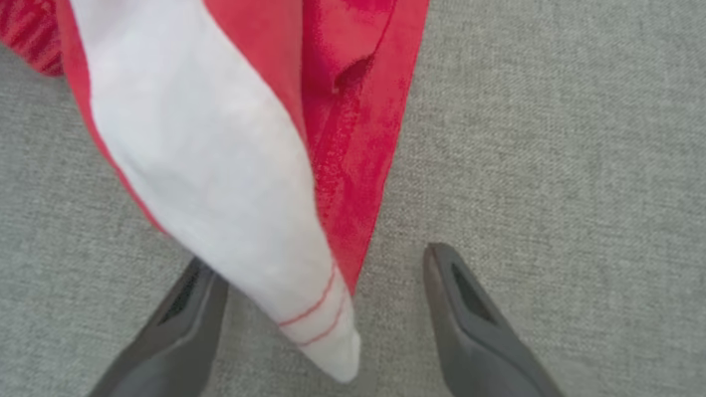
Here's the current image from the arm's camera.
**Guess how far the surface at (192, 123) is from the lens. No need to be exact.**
roughly 8 cm

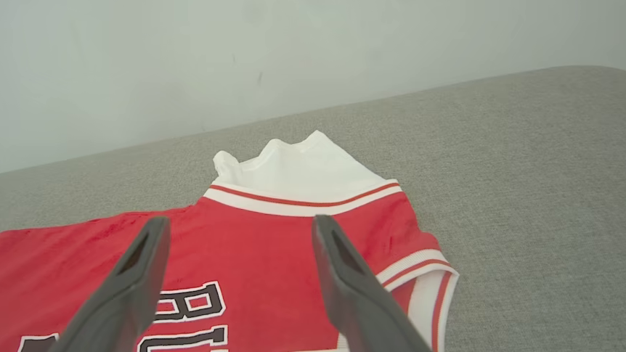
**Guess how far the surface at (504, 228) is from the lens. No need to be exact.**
roughly 25 cm

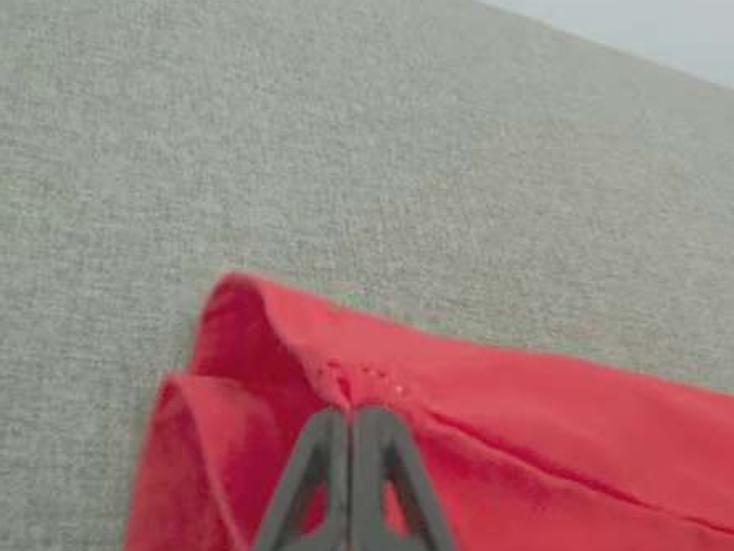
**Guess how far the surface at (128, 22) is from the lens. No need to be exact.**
roughly 22 cm

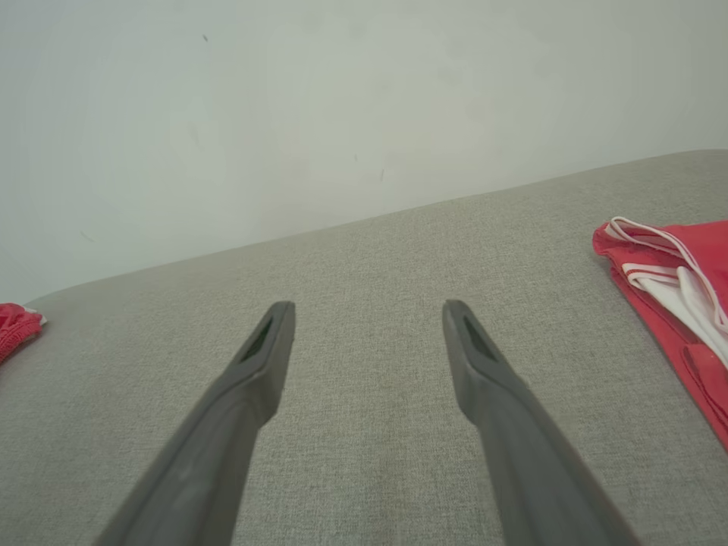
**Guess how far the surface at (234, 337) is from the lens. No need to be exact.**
roughly 30 cm

